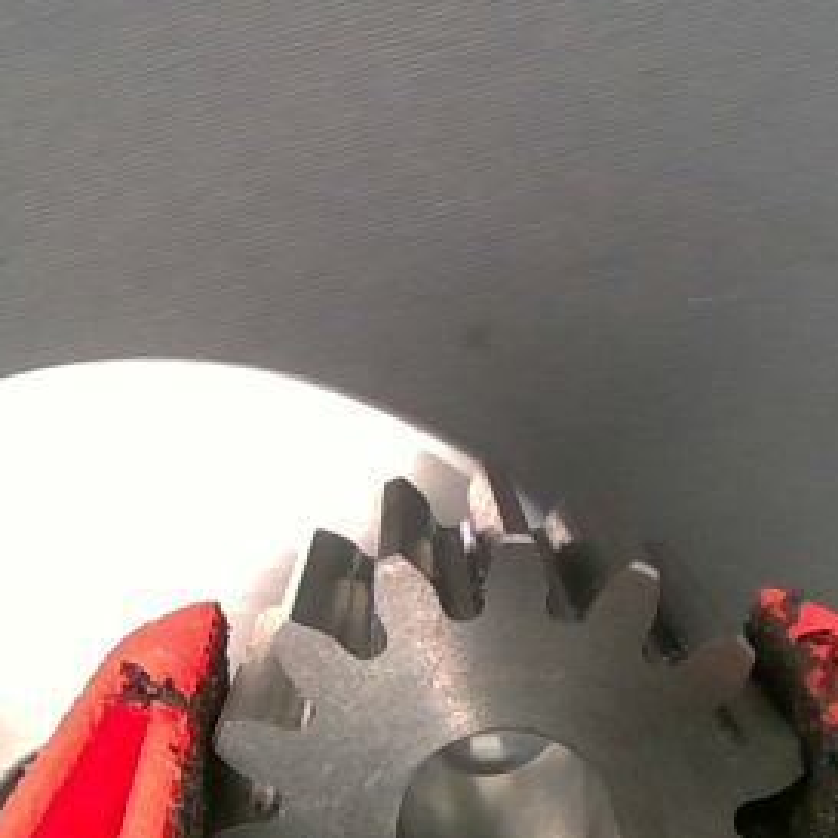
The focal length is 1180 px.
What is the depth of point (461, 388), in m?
0.144
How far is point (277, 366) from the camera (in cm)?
14.3
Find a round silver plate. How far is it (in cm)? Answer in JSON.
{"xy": [62, 498], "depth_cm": 14.2}
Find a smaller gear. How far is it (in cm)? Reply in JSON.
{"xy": [508, 836], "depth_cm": 8.5}
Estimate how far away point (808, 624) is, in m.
0.083
